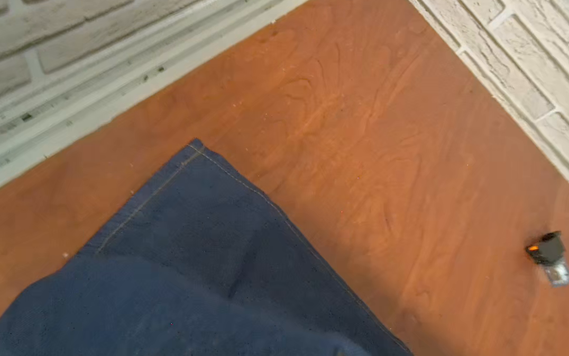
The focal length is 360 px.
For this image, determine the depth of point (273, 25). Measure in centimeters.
47.1 cm
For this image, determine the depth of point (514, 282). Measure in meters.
0.476 m
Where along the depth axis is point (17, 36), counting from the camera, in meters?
0.321 m
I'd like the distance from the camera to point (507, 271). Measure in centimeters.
47.8 cm
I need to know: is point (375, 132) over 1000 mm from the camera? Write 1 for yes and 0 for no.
0
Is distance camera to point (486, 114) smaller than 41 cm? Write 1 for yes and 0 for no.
0
